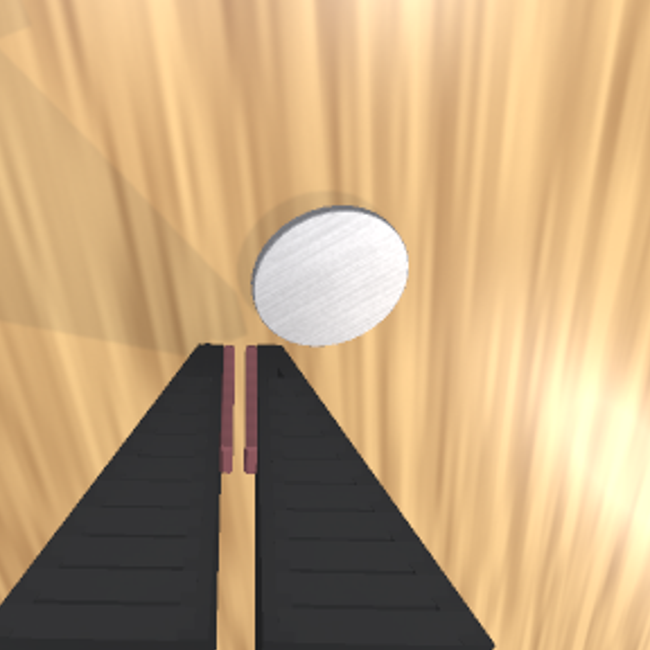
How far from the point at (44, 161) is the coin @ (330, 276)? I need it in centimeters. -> 4.6 cm
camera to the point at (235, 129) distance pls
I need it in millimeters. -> 90 mm
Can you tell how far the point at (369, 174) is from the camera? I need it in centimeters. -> 10.1 cm
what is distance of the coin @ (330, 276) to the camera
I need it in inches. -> 4.2 in
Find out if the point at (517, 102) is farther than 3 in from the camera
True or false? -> True
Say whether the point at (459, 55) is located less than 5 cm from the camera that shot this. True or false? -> False
